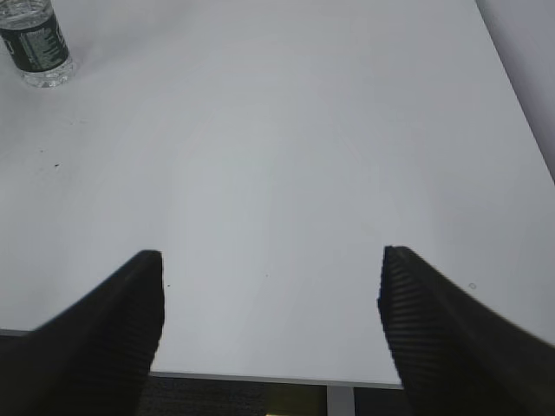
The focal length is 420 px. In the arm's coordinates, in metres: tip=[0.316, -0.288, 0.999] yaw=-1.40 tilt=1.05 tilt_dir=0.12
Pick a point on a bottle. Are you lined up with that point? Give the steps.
Bottle: at (29, 29)
Spot straight below the gripper: (241, 414)
Gap right in the image ≈ -0.224 m
Gap up in the image ≈ 0.337 m
Image right, in the arm's axes = (cos(yaw), sin(yaw)) = (cos(-1.40), sin(-1.40)) = (0.170, -0.985)
Image up, in the arm's axes = (-sin(yaw), cos(yaw)) = (0.985, 0.170)
Move = gap right × image right + gap up × image up = -0.224 × (0.170, -0.985) + 0.337 × (0.985, 0.170) = (0.294, 0.278) m
New position = tip + move = (0.316, -0.288) + (0.294, 0.278) = (0.610, -0.010) m
Length of the move = √(0.294² + 0.278²) = 0.405 m
Lined up (within 0.02 m)? 0.405 ≥ 0.02, so no
